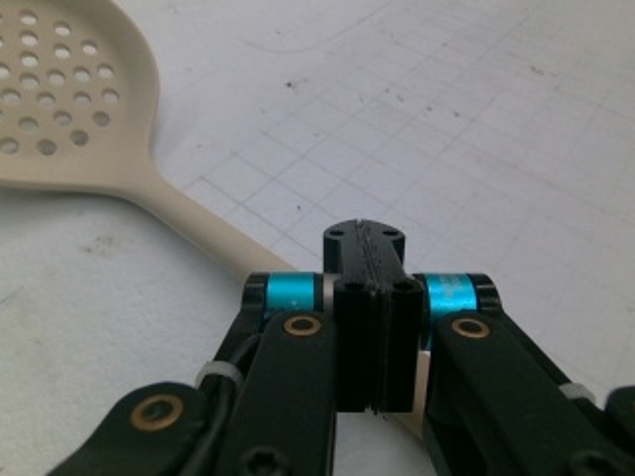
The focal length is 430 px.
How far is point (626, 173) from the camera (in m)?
0.200
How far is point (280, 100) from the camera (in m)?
0.223
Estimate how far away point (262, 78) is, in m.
0.234
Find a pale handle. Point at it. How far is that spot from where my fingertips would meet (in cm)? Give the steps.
Where the fingertips would meet: pixel (354, 266), depth ≈ 11.4 cm
Pale handle: pixel (207, 233), depth ≈ 15.6 cm
Forward = object depth - fingertip depth = 15.6 - 11.4 = 4.2 cm
Right of the fingertips ≈ -5.0 cm
Down from the fingertips ≈ -0.9 cm
Distance = sqrt(forward^2 + right^2 + down^2) = sqrt(4.2^2 + (-5.0)^2 + (-0.9)^2) = 6.6 cm
